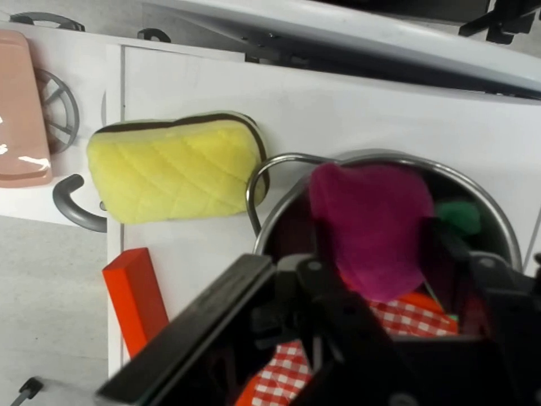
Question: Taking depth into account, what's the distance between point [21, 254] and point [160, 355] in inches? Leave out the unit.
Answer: 55.3

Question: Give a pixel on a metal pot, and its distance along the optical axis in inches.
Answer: [509, 234], 6.5 inches

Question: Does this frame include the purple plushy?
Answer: yep

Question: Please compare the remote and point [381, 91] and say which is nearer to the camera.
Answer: not in the image

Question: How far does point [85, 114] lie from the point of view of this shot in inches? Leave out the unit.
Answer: 25.7

